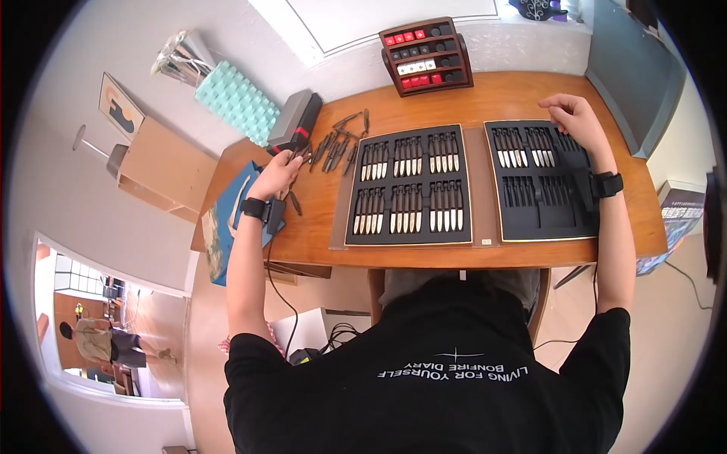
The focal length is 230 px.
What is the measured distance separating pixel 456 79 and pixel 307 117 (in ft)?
1.398

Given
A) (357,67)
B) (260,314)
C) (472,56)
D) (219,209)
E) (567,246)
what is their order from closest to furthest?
(567,246) < (260,314) < (472,56) < (357,67) < (219,209)

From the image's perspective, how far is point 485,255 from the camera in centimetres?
32.9

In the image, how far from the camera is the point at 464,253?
343 millimetres

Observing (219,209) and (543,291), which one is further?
(219,209)

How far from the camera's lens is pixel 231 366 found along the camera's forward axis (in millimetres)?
242

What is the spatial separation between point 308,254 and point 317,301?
0.949 m

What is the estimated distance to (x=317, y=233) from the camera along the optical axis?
0.497 m

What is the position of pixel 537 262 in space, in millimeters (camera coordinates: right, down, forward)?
(271, 58, 292)

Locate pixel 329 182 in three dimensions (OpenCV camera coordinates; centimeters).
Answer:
(-8.3, -10.0, 52.7)

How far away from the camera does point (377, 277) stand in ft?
2.054

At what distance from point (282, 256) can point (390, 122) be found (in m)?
0.400

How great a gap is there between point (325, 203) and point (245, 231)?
0.634 ft

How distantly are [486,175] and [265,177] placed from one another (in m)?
0.411

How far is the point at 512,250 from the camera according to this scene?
0.313m

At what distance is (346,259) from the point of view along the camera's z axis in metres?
0.437

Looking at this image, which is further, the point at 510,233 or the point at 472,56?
the point at 472,56

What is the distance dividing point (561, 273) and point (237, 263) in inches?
48.44

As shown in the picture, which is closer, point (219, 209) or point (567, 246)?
point (567, 246)

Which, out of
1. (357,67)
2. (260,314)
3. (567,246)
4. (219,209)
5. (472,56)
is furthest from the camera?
(219,209)

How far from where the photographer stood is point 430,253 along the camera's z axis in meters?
0.367

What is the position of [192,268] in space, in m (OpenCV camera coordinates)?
(-1.854, 0.452, 1.958)

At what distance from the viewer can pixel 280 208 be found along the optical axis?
0.443 m
